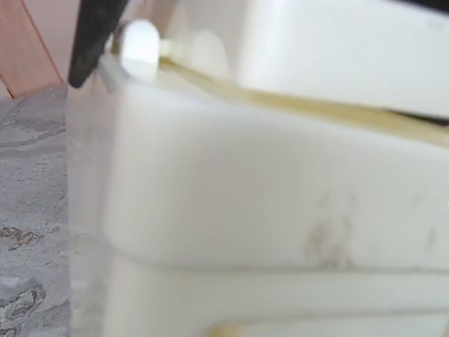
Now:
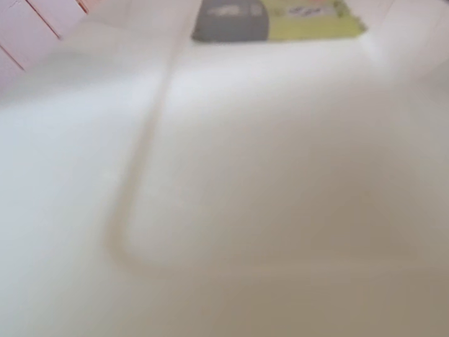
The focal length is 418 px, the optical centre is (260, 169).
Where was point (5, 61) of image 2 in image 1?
out of view
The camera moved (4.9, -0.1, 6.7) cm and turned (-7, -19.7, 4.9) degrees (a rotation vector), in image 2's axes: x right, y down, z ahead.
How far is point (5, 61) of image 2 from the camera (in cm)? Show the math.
Match in image 1: out of view, so can't triangulate
Depth by eye: about 52.6 cm
